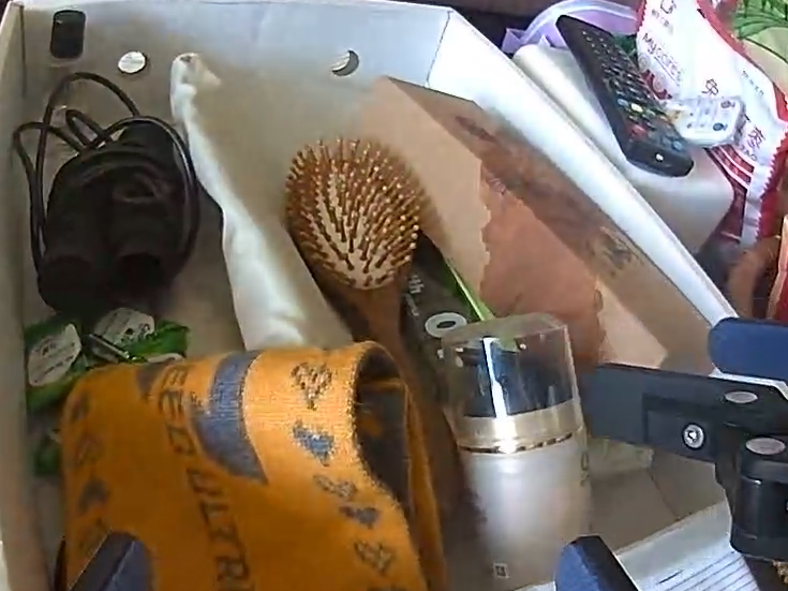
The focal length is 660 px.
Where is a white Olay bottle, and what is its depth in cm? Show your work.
Location: (515, 410)
Edge pixels: (462, 461), (586, 439)
Size in the image = sqrt((586 - 462)^2 + (461 - 439)^2) = 126 px
Real size: about 4.5 cm
Distance = focal length * real size / size in the image = 660 * 4.5 / 126 = 23.6 cm
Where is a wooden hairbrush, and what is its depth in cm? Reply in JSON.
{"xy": [354, 197], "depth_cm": 32.2}
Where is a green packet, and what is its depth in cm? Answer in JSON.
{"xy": [61, 352], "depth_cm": 26.7}
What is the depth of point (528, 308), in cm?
28.0
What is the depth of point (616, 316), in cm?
24.8
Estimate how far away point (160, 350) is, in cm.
28.6
